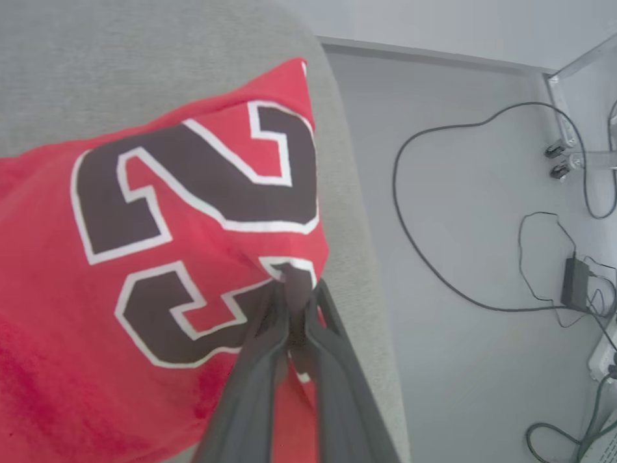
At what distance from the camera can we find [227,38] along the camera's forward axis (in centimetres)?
25.5

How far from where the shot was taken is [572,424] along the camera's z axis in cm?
81.1

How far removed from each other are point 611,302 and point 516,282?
1.216 ft

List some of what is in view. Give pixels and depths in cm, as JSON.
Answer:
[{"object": "grey floor", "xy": [458, 225], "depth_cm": 77.9}]

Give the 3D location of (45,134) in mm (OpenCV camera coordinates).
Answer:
(-176, -65, 199)

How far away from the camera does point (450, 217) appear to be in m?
0.78

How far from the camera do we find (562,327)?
0.85 m

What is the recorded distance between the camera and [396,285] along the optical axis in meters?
0.69

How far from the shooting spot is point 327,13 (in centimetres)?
54.2

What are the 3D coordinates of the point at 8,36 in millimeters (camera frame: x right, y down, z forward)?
(-219, -143, 208)

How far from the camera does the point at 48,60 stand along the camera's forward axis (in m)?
0.21

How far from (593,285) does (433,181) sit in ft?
1.93

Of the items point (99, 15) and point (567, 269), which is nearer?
point (99, 15)

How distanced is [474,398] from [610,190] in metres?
0.82

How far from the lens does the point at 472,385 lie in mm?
720

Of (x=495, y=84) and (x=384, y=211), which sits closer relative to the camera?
(x=384, y=211)

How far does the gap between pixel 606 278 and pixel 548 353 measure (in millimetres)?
323

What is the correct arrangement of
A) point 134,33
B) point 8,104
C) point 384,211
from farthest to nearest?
point 384,211 > point 134,33 > point 8,104
